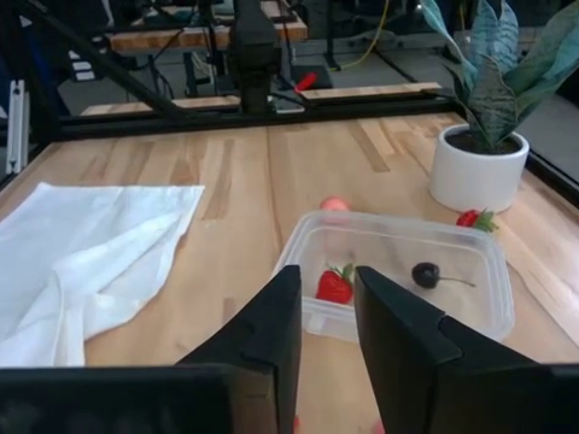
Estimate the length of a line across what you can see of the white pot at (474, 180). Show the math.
True span ≈ 9.5 cm
Opposite edges: (434, 162), (520, 178)
Span in pixels = √((520 - 434)² + (178 - 162)²) = 87 px
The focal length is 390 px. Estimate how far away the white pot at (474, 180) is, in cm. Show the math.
Distance = focal length × true span / span in pixels = 390 × 9.5 / 87 = 42.6 cm
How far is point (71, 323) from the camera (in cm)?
31.7
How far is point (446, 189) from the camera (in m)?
0.46
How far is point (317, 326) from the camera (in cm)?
32.3
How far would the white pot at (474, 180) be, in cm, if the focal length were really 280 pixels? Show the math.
Distance = focal length × true span / span in pixels = 280 × 9.5 / 87 = 30.6 cm
